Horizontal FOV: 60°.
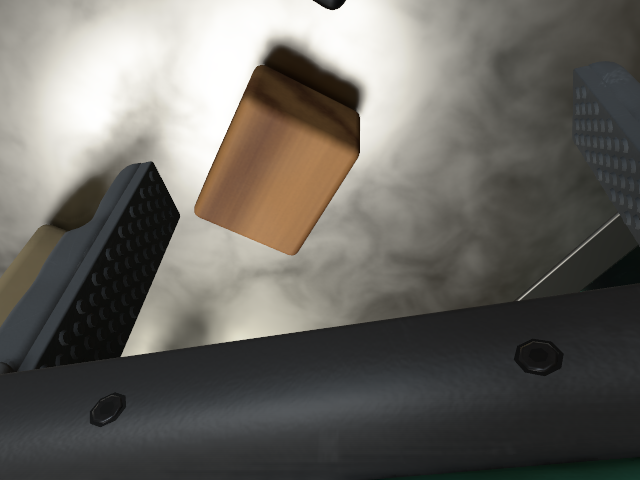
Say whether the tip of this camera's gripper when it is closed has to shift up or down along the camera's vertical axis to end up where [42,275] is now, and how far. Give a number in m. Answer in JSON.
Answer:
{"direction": "down", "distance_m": 0.032}

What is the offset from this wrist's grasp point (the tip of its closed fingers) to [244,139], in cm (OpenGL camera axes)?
(-5.6, 3.7, -19.1)

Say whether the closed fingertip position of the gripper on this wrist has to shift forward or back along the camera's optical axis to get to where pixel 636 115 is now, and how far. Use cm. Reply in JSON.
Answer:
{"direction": "back", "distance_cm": 4.1}

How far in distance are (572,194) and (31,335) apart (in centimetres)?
40.4

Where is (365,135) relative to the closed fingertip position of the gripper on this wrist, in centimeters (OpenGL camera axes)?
(2.3, 5.1, -25.0)

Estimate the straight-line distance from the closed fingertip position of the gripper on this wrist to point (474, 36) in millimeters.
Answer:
245

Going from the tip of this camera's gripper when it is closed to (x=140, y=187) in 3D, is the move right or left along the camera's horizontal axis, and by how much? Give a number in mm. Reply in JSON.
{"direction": "left", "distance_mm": 57}

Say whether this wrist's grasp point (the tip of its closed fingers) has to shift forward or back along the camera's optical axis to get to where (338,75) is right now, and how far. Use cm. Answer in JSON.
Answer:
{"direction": "forward", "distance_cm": 22.4}

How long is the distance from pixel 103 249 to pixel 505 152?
1.111ft

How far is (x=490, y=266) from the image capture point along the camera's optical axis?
0.470 metres

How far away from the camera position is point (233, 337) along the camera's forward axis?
54.6cm

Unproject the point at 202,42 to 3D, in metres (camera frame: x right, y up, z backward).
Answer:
(-0.077, 0.130, -0.366)

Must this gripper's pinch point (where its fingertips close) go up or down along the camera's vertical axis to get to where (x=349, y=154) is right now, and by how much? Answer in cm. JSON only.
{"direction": "up", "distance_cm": 2.8}

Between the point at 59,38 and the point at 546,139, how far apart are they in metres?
0.341

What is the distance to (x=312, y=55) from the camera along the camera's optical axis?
1.204ft

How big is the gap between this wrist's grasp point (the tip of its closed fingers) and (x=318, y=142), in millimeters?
193

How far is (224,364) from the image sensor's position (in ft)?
0.225

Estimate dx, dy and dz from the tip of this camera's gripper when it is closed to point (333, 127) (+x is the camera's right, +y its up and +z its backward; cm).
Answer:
(-0.1, 4.6, -19.9)

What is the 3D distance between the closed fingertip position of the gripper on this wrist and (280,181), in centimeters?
21.1

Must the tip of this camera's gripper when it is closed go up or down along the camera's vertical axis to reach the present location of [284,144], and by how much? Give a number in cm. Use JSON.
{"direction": "up", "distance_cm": 3.4}
